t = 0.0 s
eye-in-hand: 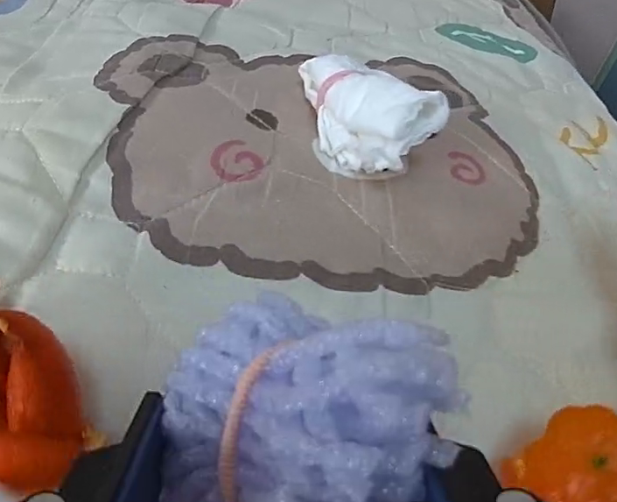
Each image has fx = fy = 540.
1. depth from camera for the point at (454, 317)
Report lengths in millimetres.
approx. 200 mm
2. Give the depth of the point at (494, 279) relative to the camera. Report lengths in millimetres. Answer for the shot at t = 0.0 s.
approx. 220 mm
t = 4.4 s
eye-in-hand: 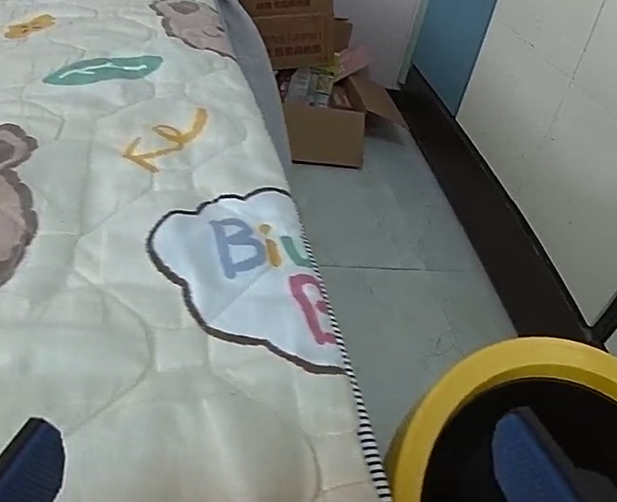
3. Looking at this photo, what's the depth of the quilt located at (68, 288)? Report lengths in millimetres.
approx. 254 mm
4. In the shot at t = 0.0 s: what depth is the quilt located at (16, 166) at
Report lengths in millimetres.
approx. 196 mm
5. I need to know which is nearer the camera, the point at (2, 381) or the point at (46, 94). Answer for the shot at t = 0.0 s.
the point at (2, 381)
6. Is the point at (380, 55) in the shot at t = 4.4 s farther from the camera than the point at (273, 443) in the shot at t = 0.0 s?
yes
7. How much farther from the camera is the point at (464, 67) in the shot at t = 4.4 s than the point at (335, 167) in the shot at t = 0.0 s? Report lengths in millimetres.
1118 mm
